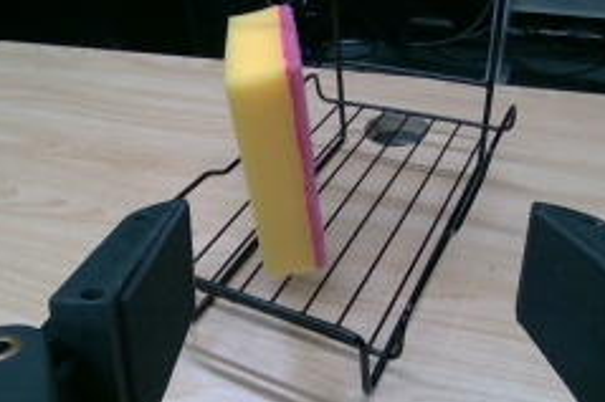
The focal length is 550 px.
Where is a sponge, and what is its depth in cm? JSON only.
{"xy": [264, 64], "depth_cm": 20.8}
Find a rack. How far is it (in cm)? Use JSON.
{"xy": [401, 160], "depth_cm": 39.6}
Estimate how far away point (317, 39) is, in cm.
182.0
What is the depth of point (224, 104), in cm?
49.0
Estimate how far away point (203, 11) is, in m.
1.51
